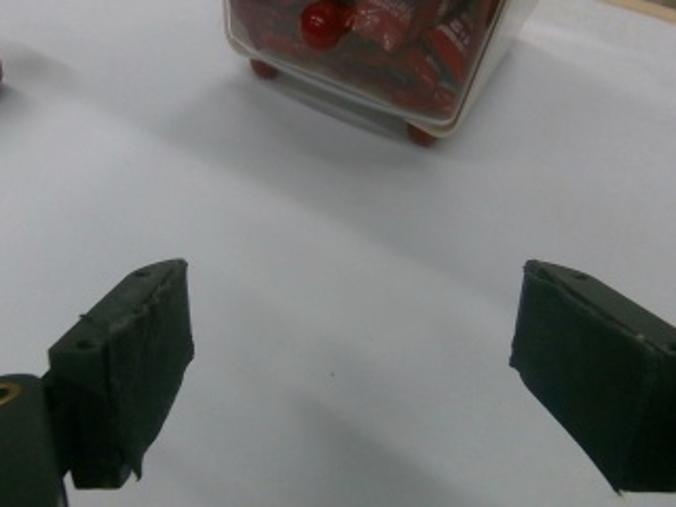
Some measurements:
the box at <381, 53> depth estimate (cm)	19.0
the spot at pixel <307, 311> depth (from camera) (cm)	16.5
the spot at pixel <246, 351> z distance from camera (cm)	15.3
